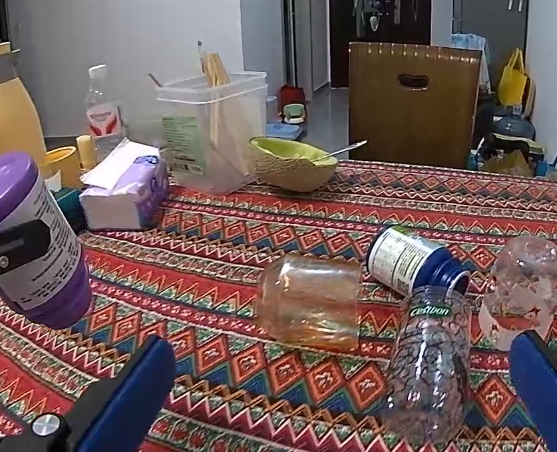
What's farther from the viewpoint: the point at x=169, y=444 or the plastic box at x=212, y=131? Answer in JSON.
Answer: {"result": "plastic box at x=212, y=131"}
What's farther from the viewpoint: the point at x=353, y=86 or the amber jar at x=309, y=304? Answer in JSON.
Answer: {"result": "point at x=353, y=86"}
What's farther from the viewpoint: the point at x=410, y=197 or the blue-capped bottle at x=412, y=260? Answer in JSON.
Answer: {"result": "point at x=410, y=197"}
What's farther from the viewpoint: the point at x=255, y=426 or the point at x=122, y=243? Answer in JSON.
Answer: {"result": "point at x=122, y=243"}
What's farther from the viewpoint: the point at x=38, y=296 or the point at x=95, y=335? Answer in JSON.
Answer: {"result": "point at x=95, y=335"}
